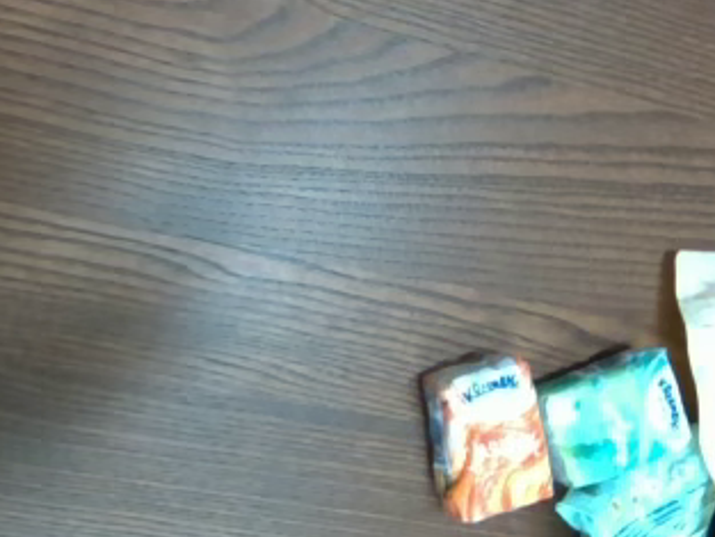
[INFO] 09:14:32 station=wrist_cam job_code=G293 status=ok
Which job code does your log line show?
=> G293
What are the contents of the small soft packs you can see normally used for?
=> Wiping noses or hands (they look like tissues)
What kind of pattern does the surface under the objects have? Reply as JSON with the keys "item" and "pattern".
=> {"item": "surface", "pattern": "wood grain"}
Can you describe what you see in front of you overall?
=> I see a brown wooden surface that is mostly bare, with a soft patch of light reflected on it. Near the lower right there is a small orange and white packet beside some teal ones. Part of something white shows at the right edge.
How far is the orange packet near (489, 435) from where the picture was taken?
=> Close to 37.4 cm.
